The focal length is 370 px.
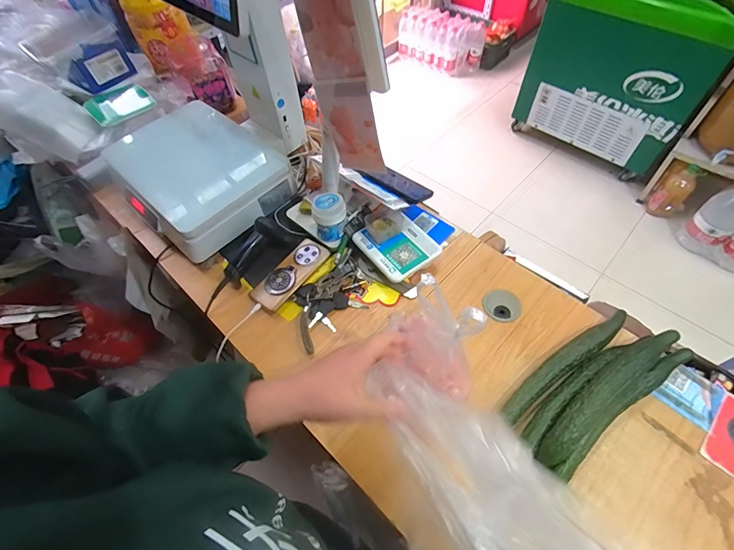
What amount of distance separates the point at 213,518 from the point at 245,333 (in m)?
0.409

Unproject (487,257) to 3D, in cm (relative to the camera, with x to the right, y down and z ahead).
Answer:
(23.2, -3.5, 70.9)

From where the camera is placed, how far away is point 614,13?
5.430 ft

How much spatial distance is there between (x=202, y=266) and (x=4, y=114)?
622mm

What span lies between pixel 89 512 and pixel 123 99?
1065 mm

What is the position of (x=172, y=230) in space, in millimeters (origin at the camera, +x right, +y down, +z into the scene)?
(-366, -83, 692)

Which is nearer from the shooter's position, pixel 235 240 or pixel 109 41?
pixel 235 240

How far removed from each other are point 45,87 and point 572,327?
4.137 ft

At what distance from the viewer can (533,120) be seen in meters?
2.105

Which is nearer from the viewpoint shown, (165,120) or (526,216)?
(165,120)

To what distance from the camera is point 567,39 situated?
72.07 inches

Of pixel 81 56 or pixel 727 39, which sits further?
pixel 727 39

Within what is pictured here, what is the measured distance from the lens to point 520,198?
200.3 cm

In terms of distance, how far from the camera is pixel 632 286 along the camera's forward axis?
1.603 metres

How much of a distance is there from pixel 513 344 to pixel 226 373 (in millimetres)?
458

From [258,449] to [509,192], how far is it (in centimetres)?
199.7

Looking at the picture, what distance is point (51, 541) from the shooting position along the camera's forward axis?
0.180m

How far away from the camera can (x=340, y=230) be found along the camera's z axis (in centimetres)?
70.9

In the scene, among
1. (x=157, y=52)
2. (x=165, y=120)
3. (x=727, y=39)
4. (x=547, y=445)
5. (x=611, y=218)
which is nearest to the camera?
(x=547, y=445)

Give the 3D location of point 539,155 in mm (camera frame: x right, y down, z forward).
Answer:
(1015, -703, 2164)

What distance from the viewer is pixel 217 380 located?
0.366 metres

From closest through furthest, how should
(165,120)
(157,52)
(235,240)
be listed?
(235,240)
(165,120)
(157,52)

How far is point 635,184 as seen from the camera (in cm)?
194.7
